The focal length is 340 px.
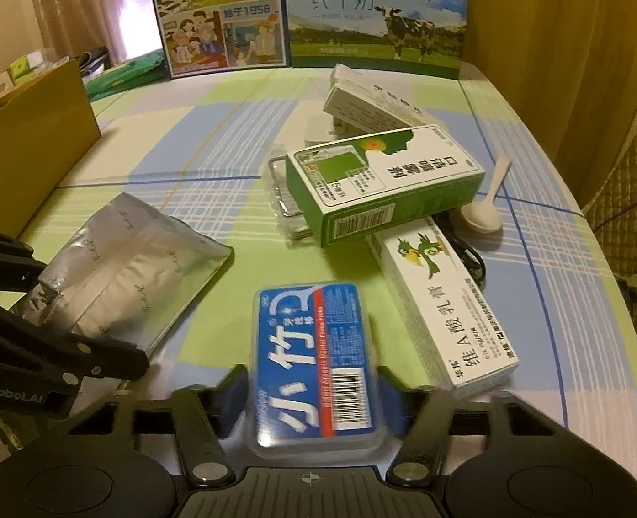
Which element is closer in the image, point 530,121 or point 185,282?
point 185,282

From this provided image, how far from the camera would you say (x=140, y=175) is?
0.314 metres

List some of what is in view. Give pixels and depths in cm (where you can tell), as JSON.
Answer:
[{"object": "blue floss-pick case", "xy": [313, 363], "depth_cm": 12.8}, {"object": "open cardboard box", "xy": [23, 157]}, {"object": "milk carton", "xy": [311, 20], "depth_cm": 43.9}]

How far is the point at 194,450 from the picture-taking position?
0.197ft

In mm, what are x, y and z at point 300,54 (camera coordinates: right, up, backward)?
(-27, 335, -487)

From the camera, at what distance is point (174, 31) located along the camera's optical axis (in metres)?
0.457

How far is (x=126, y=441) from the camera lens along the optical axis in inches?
2.25

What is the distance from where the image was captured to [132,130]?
39.5 centimetres

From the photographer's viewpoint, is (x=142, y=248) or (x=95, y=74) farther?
(x=95, y=74)

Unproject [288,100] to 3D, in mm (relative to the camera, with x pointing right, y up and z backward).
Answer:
(-38, 205, -408)

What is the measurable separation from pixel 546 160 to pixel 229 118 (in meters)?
0.377

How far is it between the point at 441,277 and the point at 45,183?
421mm

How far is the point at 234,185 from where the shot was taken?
287 millimetres

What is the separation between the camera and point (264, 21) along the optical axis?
17.60 inches

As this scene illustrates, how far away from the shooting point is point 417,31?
0.426 m

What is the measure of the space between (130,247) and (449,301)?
0.579 feet

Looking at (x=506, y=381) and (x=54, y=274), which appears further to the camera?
(x=506, y=381)

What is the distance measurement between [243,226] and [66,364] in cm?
16.5
